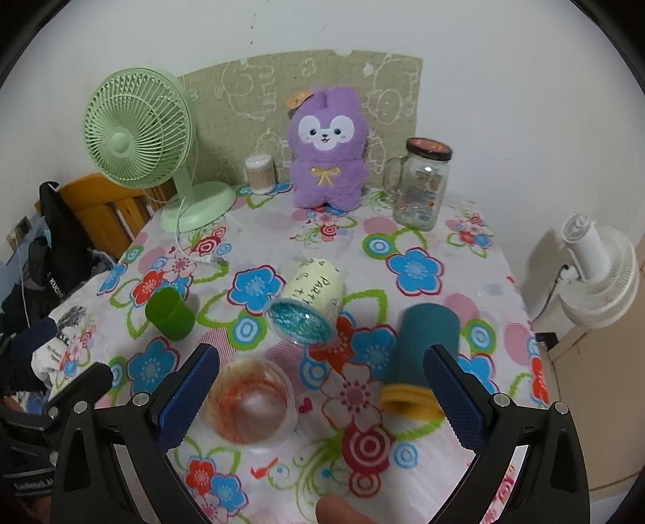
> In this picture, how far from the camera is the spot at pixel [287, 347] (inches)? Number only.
10.3
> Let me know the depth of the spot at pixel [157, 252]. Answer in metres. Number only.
0.381
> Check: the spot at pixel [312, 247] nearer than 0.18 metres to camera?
No
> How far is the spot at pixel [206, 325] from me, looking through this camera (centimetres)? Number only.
28.1
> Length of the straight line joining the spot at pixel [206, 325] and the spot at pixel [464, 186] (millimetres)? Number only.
554
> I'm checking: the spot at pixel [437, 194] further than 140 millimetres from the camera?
Yes
